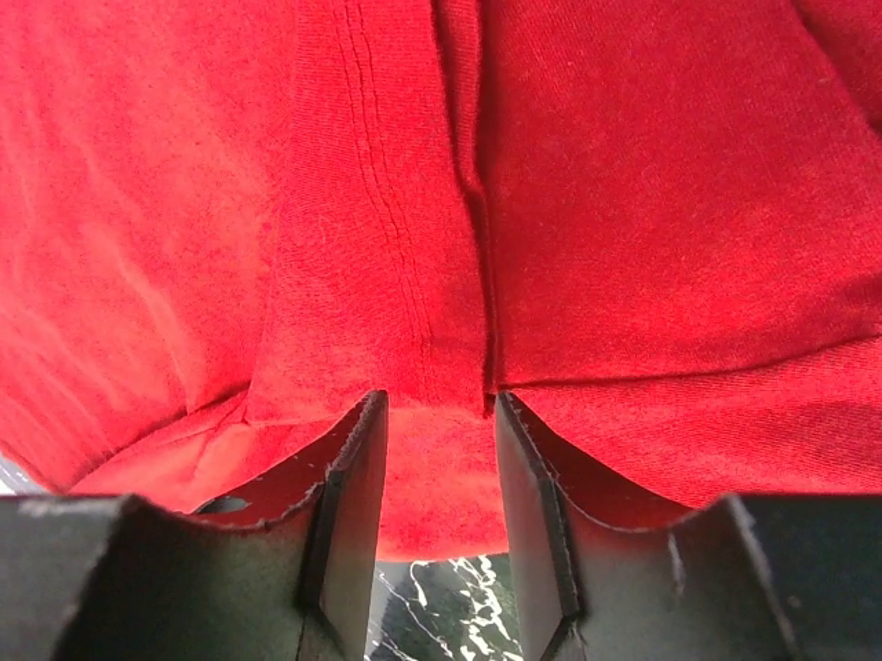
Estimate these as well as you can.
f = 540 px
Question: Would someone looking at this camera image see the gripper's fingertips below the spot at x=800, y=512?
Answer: No

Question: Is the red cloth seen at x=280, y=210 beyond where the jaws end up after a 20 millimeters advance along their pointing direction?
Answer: Yes

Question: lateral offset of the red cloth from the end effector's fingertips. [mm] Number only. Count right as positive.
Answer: -48

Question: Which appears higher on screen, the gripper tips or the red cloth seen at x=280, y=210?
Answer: The red cloth seen at x=280, y=210

